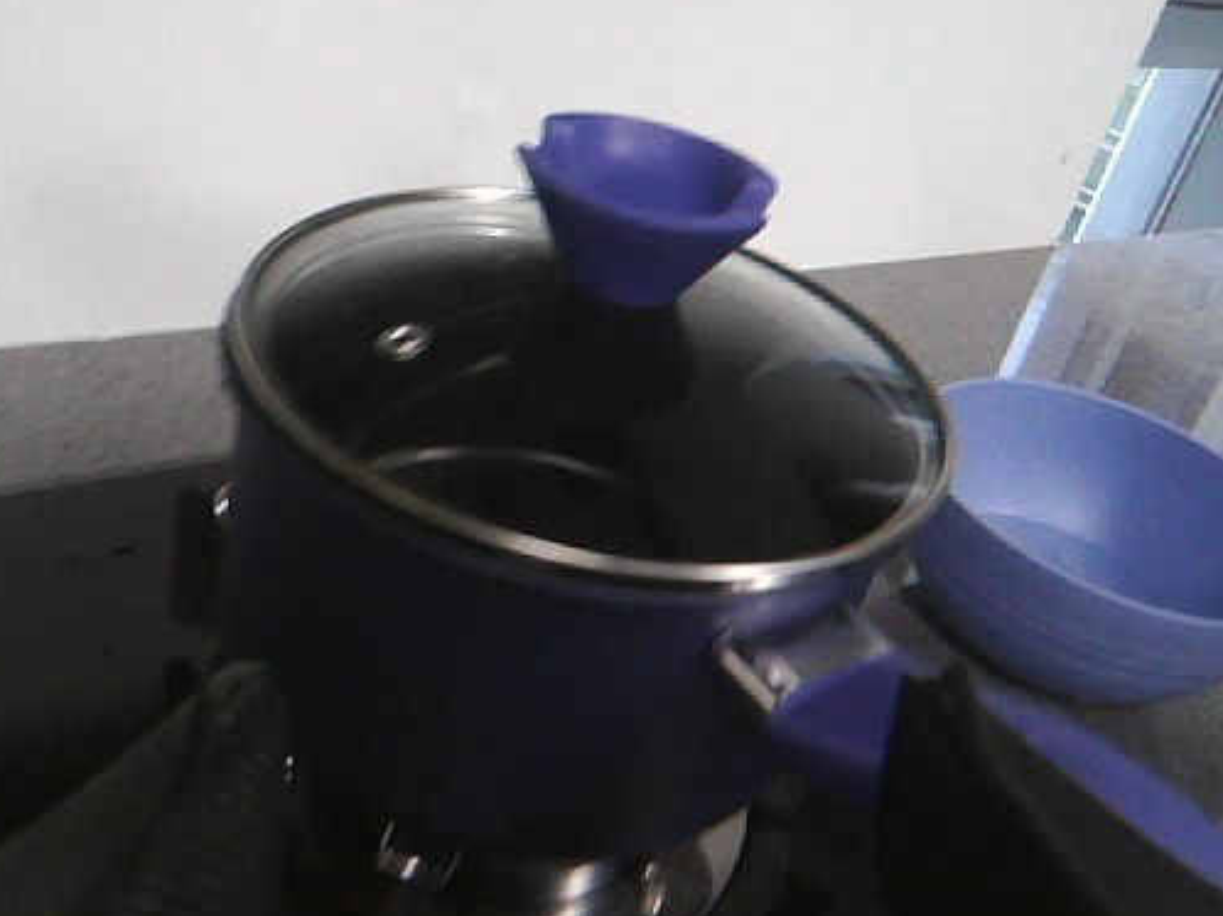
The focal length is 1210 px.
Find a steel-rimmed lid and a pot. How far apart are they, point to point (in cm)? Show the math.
Steel-rimmed lid: at (465, 359), depth ≈ 26.7 cm
Pot: at (536, 458), depth ≈ 24.3 cm
Difference in the image plane ≈ 2.7 cm
Depth difference = 26.7 - 24.3 = 2.4 cm
Straight-line distance = √(difference in the image plane² + depth difference²) = √(2.7² + 2.4²) = 3.6 cm
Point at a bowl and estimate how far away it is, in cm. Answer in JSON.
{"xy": [1111, 563], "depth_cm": 49.8}
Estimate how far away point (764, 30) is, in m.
0.61
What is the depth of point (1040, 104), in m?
0.77
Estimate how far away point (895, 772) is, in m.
0.11
